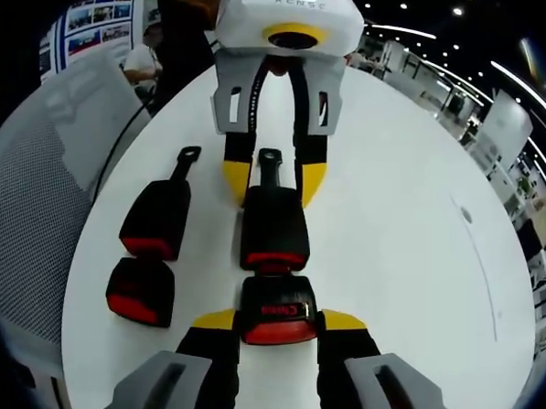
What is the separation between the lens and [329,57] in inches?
4.20

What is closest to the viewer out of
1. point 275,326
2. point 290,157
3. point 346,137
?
point 275,326

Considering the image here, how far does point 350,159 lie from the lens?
27.0cm

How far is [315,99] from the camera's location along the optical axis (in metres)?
0.13

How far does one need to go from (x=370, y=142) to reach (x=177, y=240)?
35.3cm

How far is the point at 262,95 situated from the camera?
15.69 inches

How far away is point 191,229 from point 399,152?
0.39m

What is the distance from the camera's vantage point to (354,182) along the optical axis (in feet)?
0.78

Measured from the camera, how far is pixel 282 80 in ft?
1.68

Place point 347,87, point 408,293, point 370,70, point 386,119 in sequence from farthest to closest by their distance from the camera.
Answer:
point 370,70, point 347,87, point 386,119, point 408,293

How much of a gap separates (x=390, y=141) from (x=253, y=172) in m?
0.32

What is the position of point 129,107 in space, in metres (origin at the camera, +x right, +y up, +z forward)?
(-0.258, 0.181, 0.247)

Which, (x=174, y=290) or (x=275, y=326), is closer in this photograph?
(x=275, y=326)

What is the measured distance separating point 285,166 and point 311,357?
206 millimetres

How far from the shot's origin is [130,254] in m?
0.14

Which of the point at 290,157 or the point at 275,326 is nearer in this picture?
the point at 275,326

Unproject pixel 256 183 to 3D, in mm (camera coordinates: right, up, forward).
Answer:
(-18, 23, 211)

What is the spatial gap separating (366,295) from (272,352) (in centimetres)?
9.5

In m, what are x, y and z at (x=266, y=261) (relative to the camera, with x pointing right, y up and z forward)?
(-0.005, -0.041, 0.137)

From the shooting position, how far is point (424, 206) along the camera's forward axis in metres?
0.24

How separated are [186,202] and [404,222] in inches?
9.91

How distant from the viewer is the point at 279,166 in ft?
0.76

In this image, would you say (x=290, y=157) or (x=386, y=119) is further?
(x=386, y=119)
